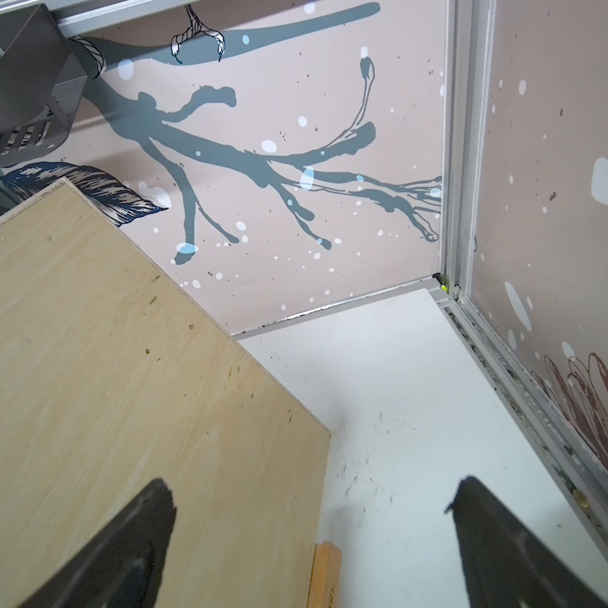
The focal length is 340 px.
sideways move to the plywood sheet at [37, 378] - 136mm to the left
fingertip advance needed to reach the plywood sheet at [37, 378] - 69mm
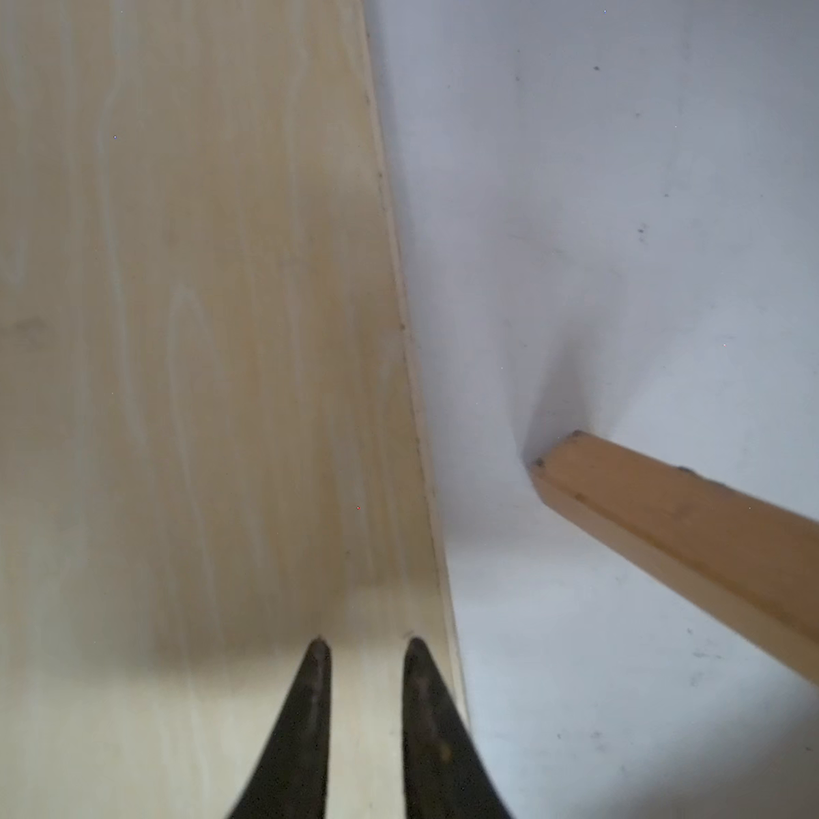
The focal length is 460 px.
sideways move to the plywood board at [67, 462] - 68mm to the left
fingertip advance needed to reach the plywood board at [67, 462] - 26mm
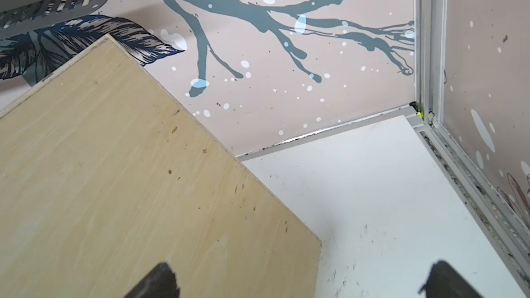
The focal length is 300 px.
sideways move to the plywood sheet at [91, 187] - 133mm to the left
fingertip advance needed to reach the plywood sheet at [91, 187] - 85mm
